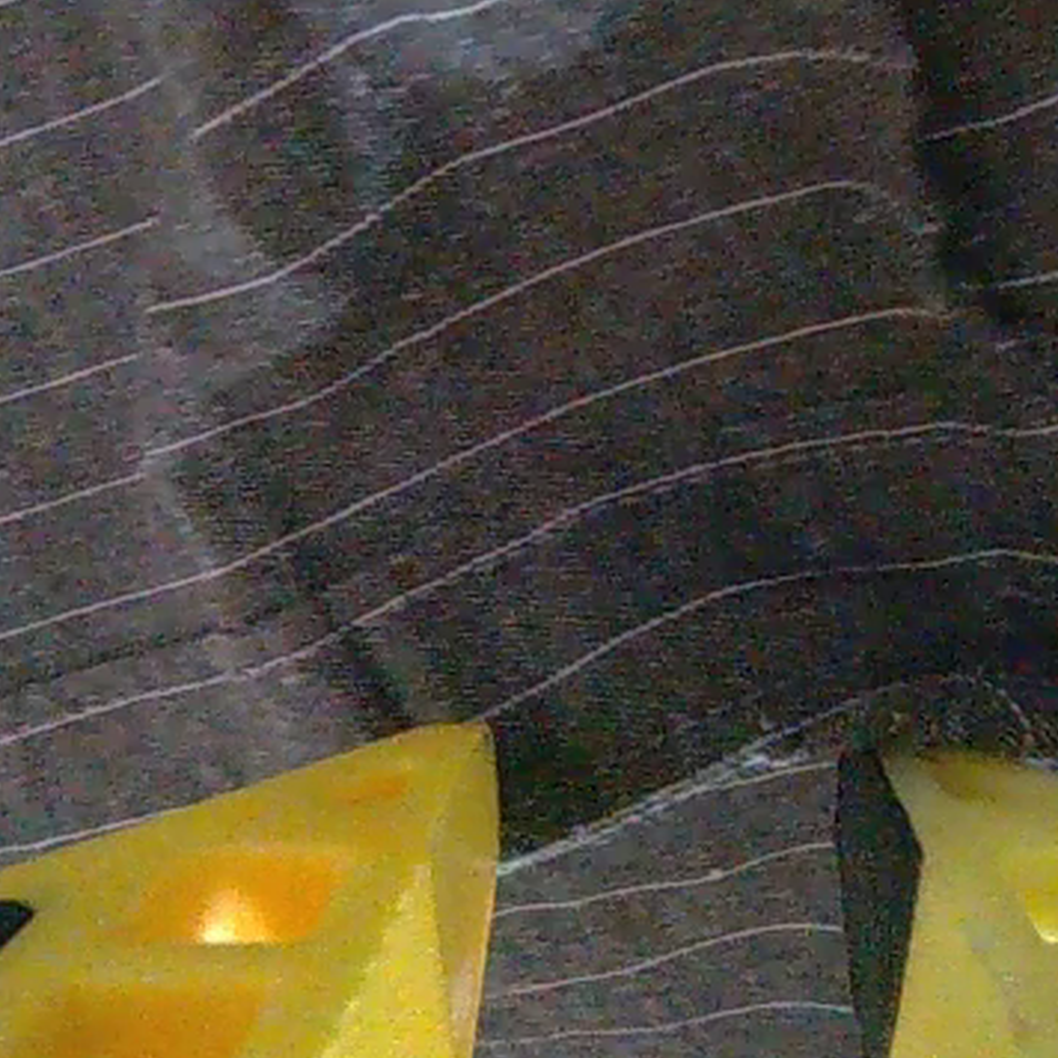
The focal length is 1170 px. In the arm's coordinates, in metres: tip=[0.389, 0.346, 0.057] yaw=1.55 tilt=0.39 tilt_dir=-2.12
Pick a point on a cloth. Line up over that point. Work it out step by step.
Cloth: at (711, 218)
Where the gripper would land: (702, 733)
Error right in the image ≈ -0.002 m
Error up in the image ≈ 0.044 m
Image right, in the arm's axes = (cos(yaw), sin(yaw)) = (cos(1.55), sin(1.55)) = (0.021, 1.000)
Image up, in the arm's axes = (-sin(yaw), cos(yaw)) = (-1.000, 0.021)
Move = error right × image right + error up × image up = -0.002 × (0.021, 1.000) + 0.044 × (-1.000, 0.021) = (-0.044, -0.001) m
Target = tip + move = (0.389, 0.346) + (-0.044, -0.001) = (0.345, 0.345) m
Length of the move = √((-0.044)² + (-0.001)²) = 0.044 m
Already lined up (within 0.02 m)? 0.044 ≥ 0.02, so no
